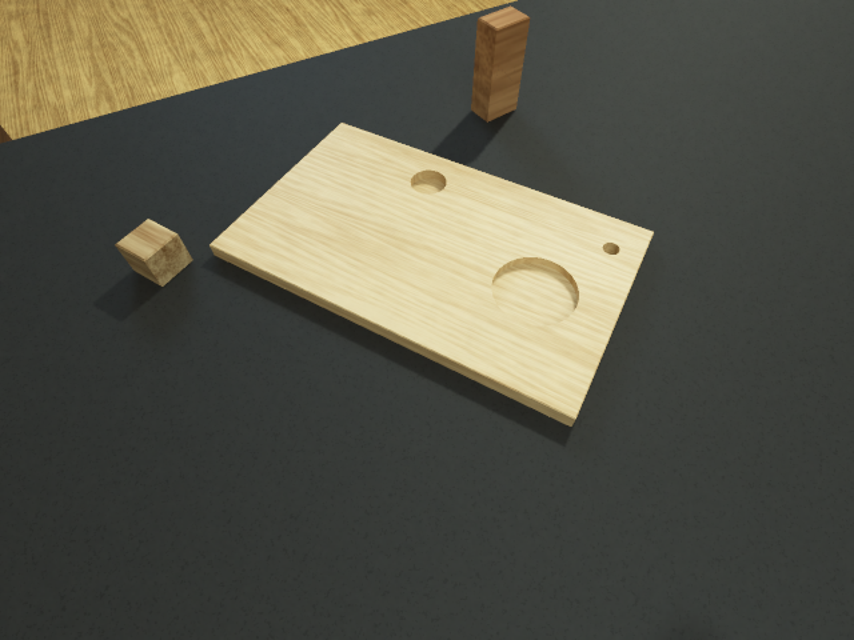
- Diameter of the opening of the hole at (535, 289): 4.2 cm
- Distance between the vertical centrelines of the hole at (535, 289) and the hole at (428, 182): 9.3 cm
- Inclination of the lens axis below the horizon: 56 degrees
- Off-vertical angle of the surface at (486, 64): 1 degree
